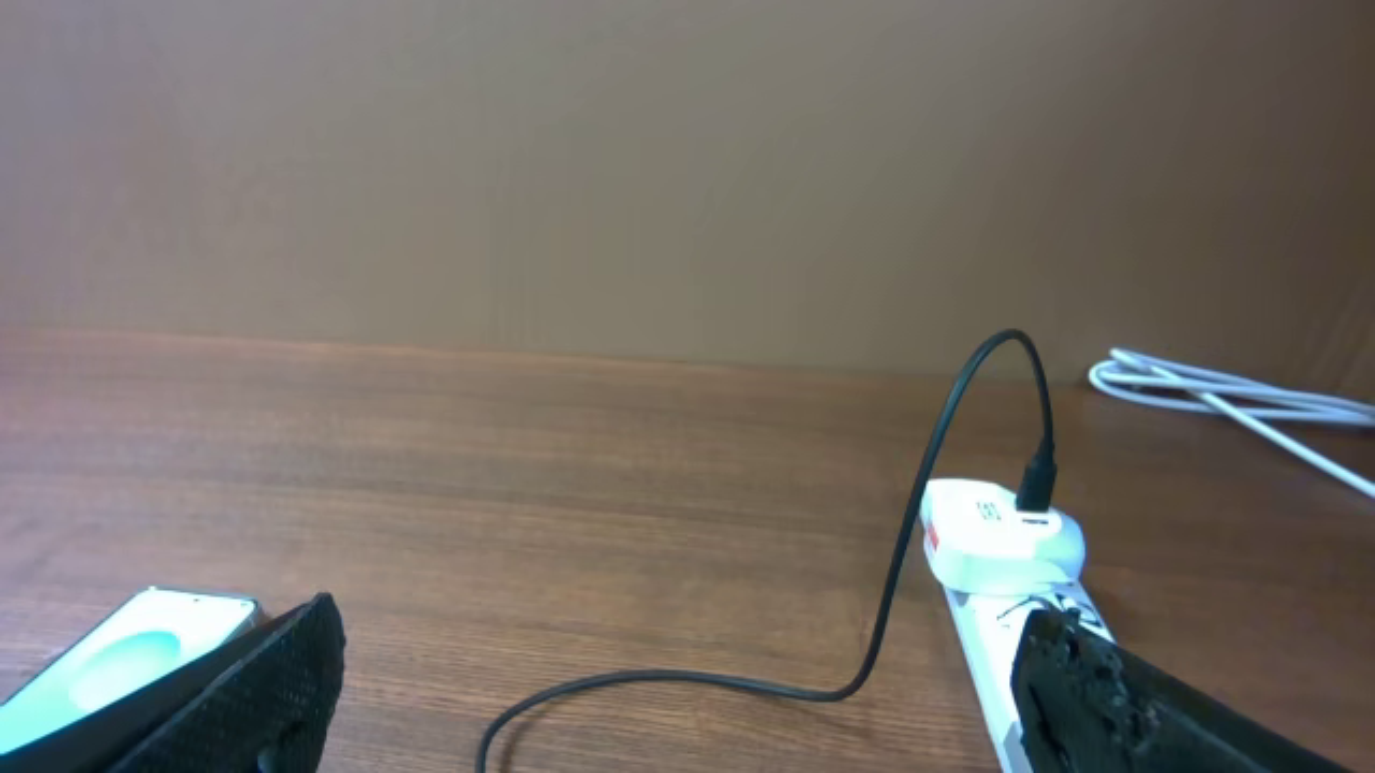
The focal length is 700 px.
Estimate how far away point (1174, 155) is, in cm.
54.1
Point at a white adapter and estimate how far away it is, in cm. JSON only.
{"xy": [1004, 555], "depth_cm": 32.7}
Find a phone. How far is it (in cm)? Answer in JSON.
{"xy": [168, 623], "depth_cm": 32.9}
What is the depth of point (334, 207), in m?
0.61
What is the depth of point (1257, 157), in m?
0.54
